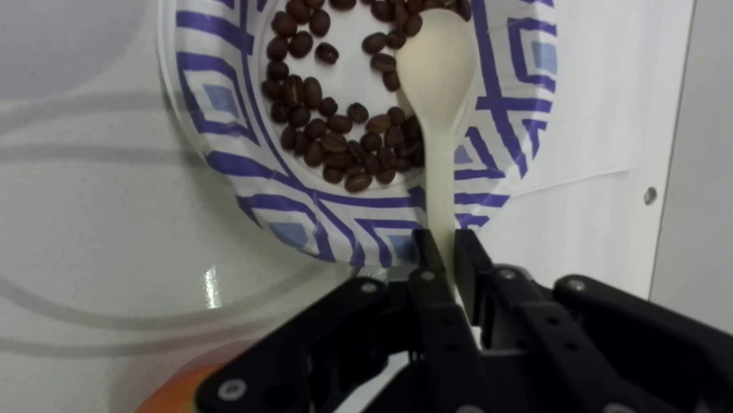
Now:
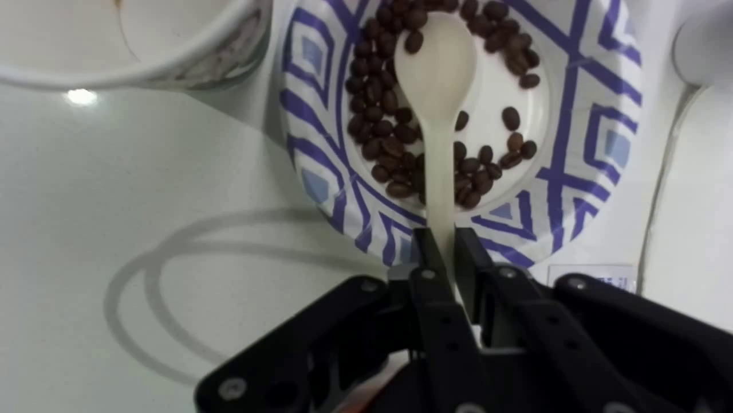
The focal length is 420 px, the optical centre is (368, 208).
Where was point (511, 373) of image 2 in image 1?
on the gripper
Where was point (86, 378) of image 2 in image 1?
out of view
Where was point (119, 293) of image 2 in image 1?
out of view
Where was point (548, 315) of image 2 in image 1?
on the gripper
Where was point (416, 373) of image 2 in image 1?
on the gripper
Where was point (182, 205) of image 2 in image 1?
out of view
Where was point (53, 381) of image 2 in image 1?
out of view
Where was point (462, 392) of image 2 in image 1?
on the gripper
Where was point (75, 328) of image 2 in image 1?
out of view
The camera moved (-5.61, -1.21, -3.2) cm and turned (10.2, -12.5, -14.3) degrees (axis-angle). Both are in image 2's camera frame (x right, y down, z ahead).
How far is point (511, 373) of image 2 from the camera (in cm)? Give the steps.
Same point in image 1: it moves with the camera, so can't triangulate
Depth ≈ 9.0 cm
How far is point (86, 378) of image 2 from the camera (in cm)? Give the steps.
Same point in image 1: out of view, so can't triangulate
Depth ≈ 19.8 cm
